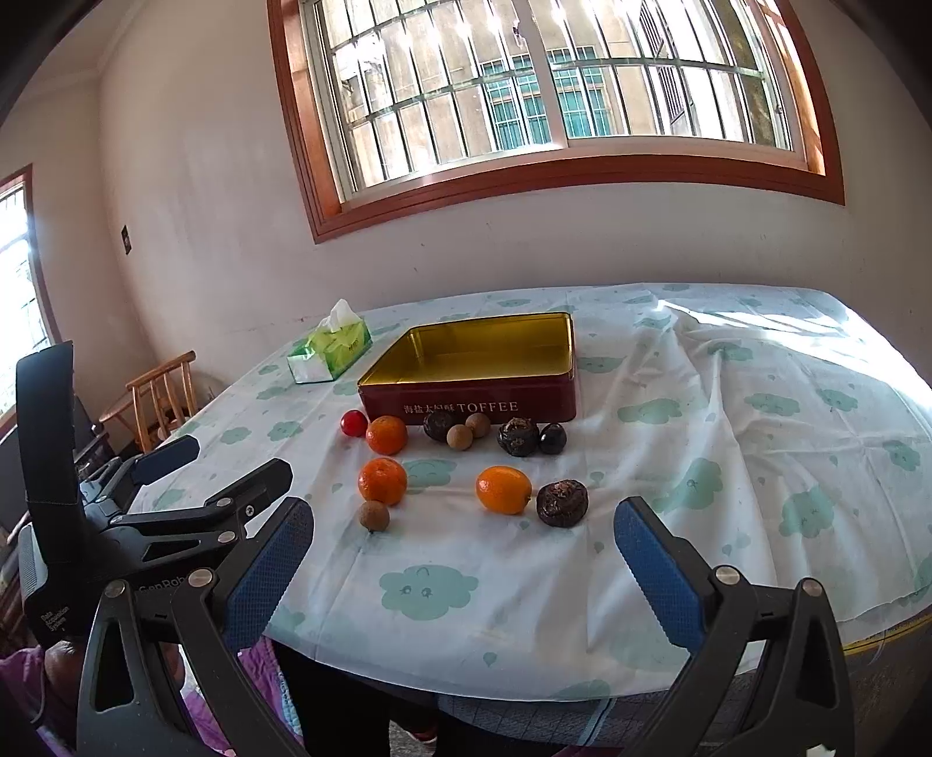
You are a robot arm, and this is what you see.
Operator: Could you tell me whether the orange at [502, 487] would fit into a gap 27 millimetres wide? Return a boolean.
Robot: false
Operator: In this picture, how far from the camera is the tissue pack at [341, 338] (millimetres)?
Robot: 571 millimetres
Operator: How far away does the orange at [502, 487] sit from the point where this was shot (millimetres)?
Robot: 247 millimetres
